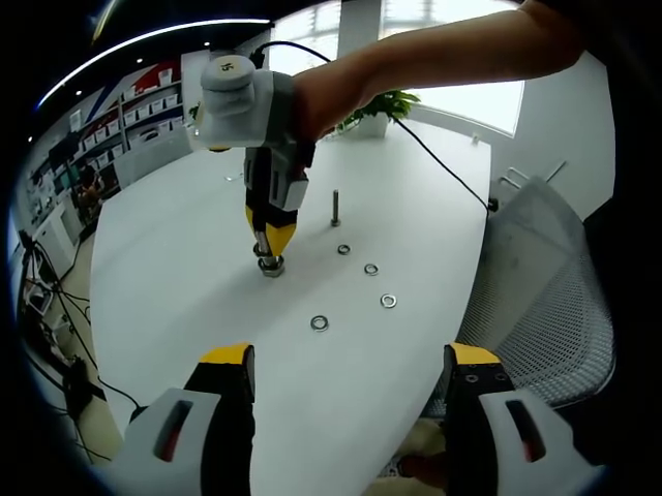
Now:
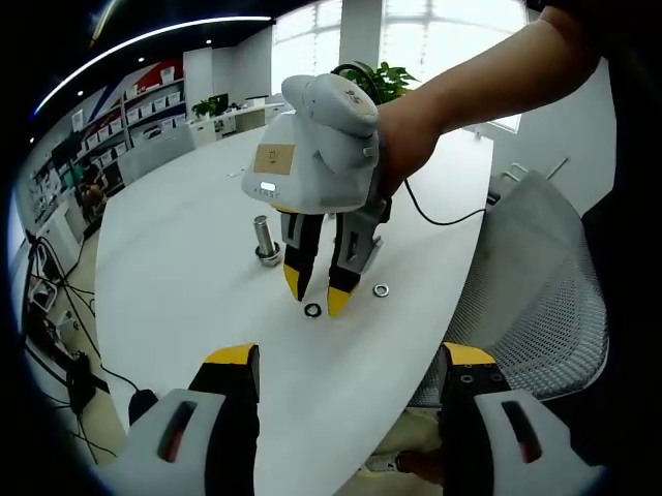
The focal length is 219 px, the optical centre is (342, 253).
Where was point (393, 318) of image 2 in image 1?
[401, 329]
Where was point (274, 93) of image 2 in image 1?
hidden
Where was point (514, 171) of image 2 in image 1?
[512, 175]
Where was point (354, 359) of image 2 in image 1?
[363, 372]
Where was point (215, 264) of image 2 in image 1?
[214, 272]
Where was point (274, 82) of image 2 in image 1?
hidden
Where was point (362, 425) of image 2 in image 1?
[373, 439]
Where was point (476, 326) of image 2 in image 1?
[485, 335]
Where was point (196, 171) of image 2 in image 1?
[192, 174]
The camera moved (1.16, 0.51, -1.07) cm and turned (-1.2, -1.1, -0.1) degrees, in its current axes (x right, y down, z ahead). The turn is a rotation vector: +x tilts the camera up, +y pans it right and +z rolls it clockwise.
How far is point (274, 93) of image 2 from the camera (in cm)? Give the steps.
Match in image 1: hidden, so can't triangulate
Depth ≈ 290.5 cm
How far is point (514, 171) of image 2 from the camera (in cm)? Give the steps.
Match in image 1: (512, 175)
Lens distortion: too large to triangulate
Depth ≈ 143.9 cm
